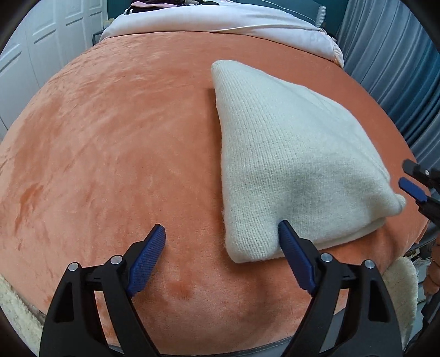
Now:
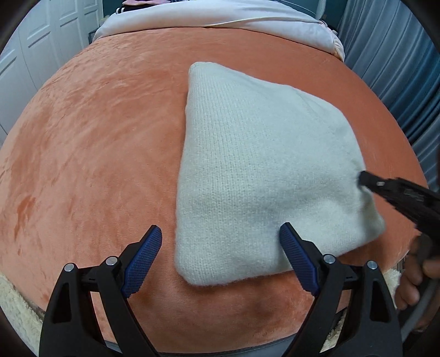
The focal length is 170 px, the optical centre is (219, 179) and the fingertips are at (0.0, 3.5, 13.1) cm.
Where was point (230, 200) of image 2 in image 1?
[281, 169]
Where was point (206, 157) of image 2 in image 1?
[251, 135]
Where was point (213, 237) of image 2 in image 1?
[271, 207]
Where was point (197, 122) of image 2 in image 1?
[234, 109]
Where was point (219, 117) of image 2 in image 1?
[256, 101]
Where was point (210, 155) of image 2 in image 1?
[255, 133]
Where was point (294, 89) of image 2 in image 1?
[307, 89]
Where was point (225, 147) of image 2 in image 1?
[267, 124]
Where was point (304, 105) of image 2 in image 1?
[319, 103]
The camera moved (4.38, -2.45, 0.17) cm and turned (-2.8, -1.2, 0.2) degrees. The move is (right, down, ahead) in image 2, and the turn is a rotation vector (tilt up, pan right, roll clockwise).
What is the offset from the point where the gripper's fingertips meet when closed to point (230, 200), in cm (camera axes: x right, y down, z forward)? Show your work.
Same point in image 1: (281, 169)
Lens distortion: small
Without the rotation = (281, 169) rotated by (2.8, 1.2, -0.2) degrees = (285, 160)
Shift in x = 285 - 230 = 55 px
Pixels from centre = 285 - 219 = 66 px
Depth = (focal length · move right - pixels from centre · move ahead) / shift = (170 · 4.38 - 66 · 0.17) / 55 = (744.6 - 11.22) / 55 = 733.38 / 55 = 13.3 cm
Right of the camera = (x - centre x) · depth / focal length = (230 - 219) · 13.3 / 170 = 0.9 cm
Down from the camera = (y - centre y) · depth / focal length = (200 - 179) · 13.3 / 170 = 1.6 cm
From the fingertips = (right, down, depth) - fingertips = (0.9, 1.6, 13.3) - (0.0, 3.5, 13.1) = (0.9, -1.9, 0.2) cm
Between the fingers? maybe
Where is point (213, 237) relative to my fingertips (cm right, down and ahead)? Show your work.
Same point in image 1: (271, 207)
Lens distortion: small
Without the rotation = (271, 207) rotated by (2.8, 1.2, -0.2) degrees = (275, 198)
Shift in x = 275 - 213 = 62 px
Pixels from centre = 275 - 219 = 56 px
Depth = (focal length · move right - pixels from centre · move ahead) / shift = (170 · 4.38 - 56 · 0.17) / 62 = (744.6 - 9.52) / 62 = 735.08 / 62 = 11.9 cm
Right of the camera ≈ -0.5 cm
Down from the camera ≈ 4.2 cm
From the fingertips = (right, down, depth) - fingertips = (-0.5, 4.2, 11.9) - (0.0, 3.5, 13.1) = (-0.5, 0.7, -1.2) cm
Between the fingers? yes
